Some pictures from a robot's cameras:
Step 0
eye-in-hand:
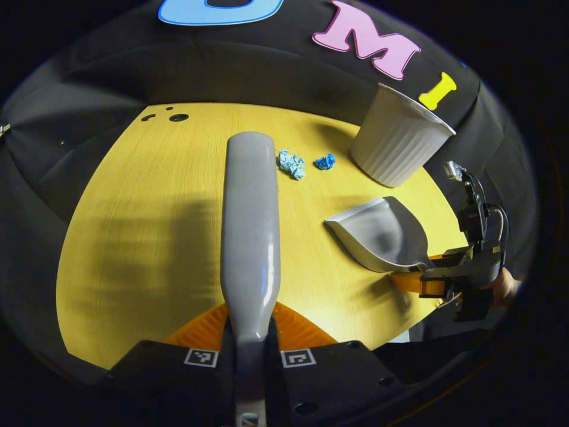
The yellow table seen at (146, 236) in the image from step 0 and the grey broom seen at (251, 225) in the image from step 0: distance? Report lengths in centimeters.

20 centimeters

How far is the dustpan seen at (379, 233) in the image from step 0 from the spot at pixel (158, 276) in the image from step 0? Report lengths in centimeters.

38 centimeters

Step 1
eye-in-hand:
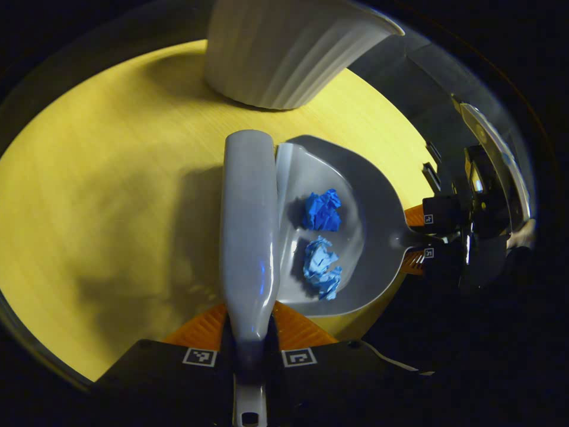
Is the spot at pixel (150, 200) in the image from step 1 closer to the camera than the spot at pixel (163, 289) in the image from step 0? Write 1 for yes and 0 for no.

1

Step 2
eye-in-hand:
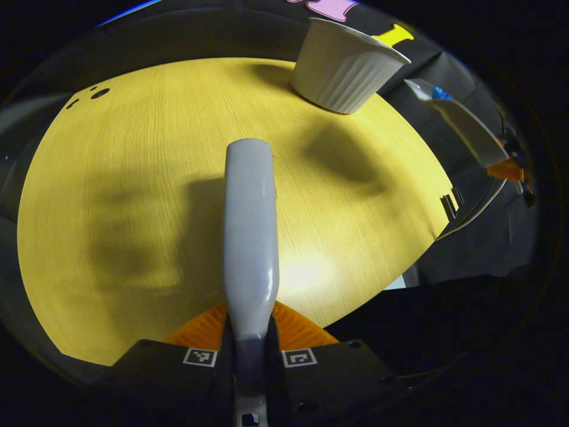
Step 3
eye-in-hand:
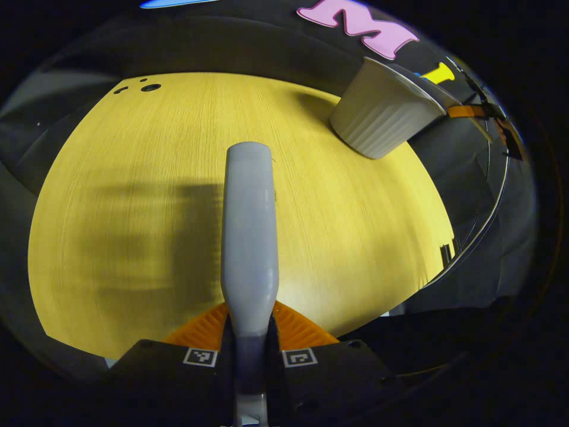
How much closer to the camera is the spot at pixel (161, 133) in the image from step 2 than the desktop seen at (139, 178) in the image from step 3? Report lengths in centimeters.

3 centimeters

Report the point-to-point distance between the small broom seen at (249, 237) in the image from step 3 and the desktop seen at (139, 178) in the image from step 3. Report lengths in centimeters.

23 centimeters

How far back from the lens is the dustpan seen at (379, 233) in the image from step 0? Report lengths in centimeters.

34 centimeters

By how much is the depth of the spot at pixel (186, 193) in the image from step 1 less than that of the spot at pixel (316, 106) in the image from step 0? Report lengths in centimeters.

38 centimeters

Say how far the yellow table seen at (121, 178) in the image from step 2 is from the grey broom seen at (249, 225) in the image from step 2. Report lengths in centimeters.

18 centimeters

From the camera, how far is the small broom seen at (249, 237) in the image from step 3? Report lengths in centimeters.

11 centimeters

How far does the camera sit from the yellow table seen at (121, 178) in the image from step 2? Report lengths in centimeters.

15 centimeters

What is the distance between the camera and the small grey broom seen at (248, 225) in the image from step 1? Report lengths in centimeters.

11 centimeters

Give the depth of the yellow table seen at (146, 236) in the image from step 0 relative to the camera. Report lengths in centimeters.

21 centimeters

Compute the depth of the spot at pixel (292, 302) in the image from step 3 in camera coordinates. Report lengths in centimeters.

23 centimeters

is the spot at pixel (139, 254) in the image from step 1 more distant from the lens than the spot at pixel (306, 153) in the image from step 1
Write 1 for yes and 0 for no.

0

